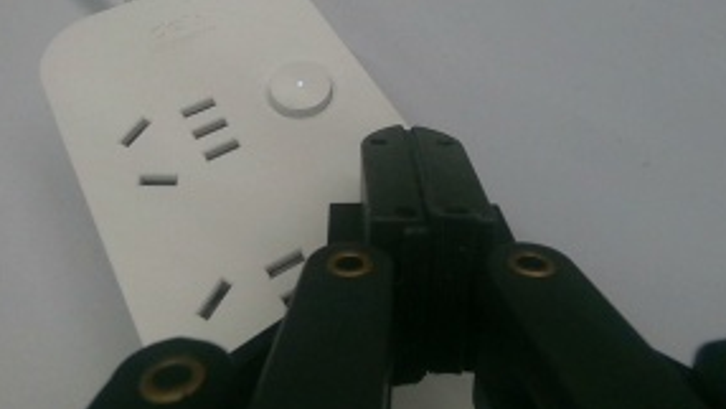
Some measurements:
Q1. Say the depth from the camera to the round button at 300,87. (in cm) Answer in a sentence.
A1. From the viewpoint of this photo, the round button at 300,87 is 12.5 cm away.

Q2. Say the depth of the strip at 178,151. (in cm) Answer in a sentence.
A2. From the viewpoint of this photo, the strip at 178,151 is 11.6 cm away.

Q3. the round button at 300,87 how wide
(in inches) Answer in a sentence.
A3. The breadth of the round button at 300,87 is about 0.5 in.

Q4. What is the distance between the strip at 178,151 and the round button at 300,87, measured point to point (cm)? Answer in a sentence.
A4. Measured point to point, the strip at 178,151 and the round button at 300,87 are 3.0 cm apart.

